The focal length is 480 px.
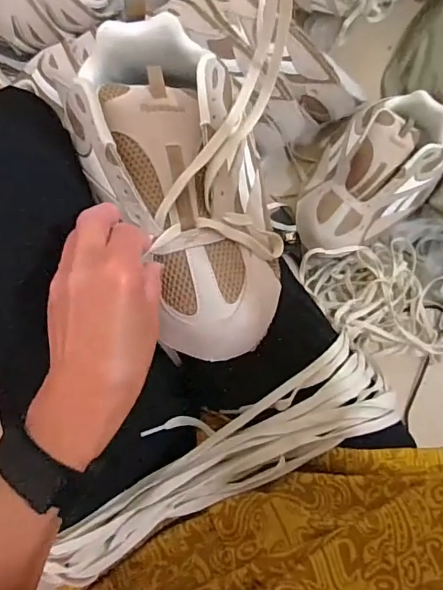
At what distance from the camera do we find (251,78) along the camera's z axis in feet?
1.181

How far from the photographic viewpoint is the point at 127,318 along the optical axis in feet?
0.867

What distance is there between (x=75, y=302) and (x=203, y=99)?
17.1cm

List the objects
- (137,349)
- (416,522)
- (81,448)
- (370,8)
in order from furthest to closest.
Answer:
1. (370,8)
2. (416,522)
3. (137,349)
4. (81,448)

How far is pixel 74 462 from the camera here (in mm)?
241

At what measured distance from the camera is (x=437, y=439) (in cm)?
72.8

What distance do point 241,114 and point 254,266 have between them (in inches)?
4.40

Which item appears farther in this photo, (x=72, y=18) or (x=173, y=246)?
(x=72, y=18)

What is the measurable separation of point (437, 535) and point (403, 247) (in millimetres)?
505

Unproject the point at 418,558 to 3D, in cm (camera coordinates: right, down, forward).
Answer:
(11.5, 15.5, 28.3)

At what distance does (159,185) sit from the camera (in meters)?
0.334

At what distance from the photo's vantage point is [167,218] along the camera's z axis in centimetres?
33.5

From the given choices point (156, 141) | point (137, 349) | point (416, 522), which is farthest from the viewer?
point (156, 141)

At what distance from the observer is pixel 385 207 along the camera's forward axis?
686mm

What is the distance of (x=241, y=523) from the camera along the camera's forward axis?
1.078 ft

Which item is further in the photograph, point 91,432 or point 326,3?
point 326,3

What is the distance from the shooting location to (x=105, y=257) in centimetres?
26.1

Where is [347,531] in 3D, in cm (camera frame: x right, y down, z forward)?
(7.8, 14.6, 29.9)

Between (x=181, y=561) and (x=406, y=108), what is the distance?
61.8cm

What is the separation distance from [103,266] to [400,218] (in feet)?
1.837

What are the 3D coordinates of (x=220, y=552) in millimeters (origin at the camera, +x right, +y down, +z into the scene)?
(-1, 174, 325)

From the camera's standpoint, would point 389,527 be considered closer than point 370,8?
Yes

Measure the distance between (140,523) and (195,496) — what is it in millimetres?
43
